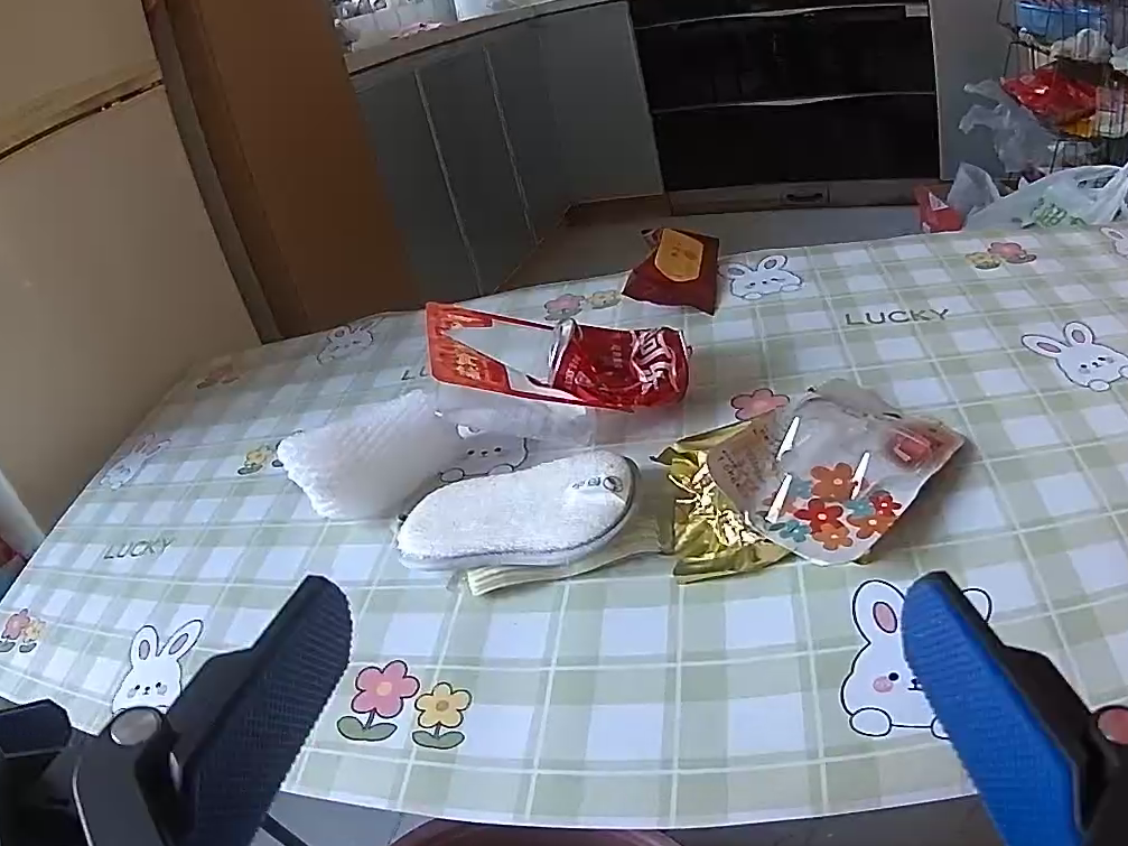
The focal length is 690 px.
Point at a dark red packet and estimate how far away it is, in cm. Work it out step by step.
Pixel: (680, 271)
Opposite edges: (642, 261), (717, 276)
Apparent size = √((717 - 642)² + (276 - 261)²) = 76 px
Actual size ≈ 7.7 cm
Distance = focal length × actual size / apparent size = 690 × 7.7 / 76 = 69.9 cm
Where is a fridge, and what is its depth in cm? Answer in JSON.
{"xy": [45, 257], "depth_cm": 59.7}
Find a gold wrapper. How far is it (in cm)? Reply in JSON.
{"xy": [711, 535], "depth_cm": 38.5}
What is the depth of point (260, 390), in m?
0.700
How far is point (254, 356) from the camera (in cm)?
78.1
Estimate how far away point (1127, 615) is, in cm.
27.9
